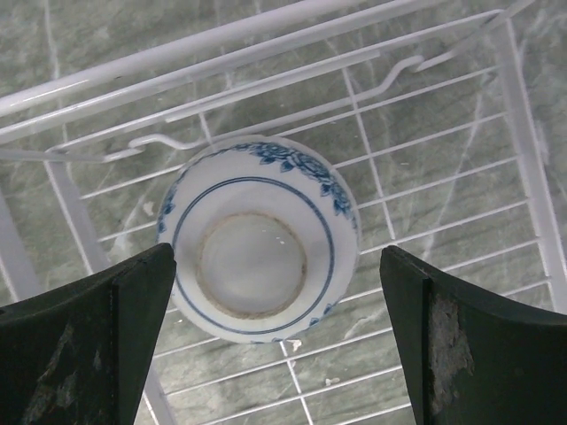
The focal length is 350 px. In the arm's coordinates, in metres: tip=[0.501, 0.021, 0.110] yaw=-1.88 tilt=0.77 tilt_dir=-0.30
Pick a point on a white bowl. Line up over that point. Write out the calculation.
White bowl: at (259, 220)
Going straight down, the gripper lands at: (283, 247)
Error right in the image ≈ -0.011 m
Error up in the image ≈ 0.011 m
Image right, in the arm's axes = (cos(yaw), sin(yaw)) = (cos(-1.88), sin(-1.88)) = (-0.304, -0.953)
Image up, in the arm's axes = (-sin(yaw), cos(yaw)) = (0.953, -0.304)
Move = error right * image right + error up * image up = -0.011 * (-0.304, -0.953) + 0.011 * (0.953, -0.304) = (0.014, 0.007) m
Goal = tip + move = (0.501, 0.021) + (0.014, 0.007) = (0.515, 0.028) m
Distance to move = sqrt(0.014^2 + 0.007^2) = 0.016 m
Lined up before the move (within 0.02 m)? 0.016 < 0.02, so yes
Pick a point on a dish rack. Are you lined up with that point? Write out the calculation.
Dish rack: at (400, 64)
Going straight down, the gripper lands at: (283, 247)
Error right in the image ≈ 0.077 m
Error up in the image ≈ 0.107 m
Image right, in the arm's axes = (cos(yaw), sin(yaw)) = (cos(-1.88), sin(-1.88)) = (-0.304, -0.953)
Image up, in the arm's axes = (-sin(yaw), cos(yaw)) = (0.953, -0.304)
Move = error right * image right + error up * image up = 0.077 * (-0.304, -0.953) + 0.107 * (0.953, -0.304) = (0.079, -0.106) m
Goal = tip + move = (0.501, 0.021) + (0.079, -0.106) = (0.580, -0.085) m
Distance to move = sqrt(0.079^2 + (-0.106)^2) = 0.132 m
Lined up (within 0.02 m)? 0.132 >= 0.02, so no
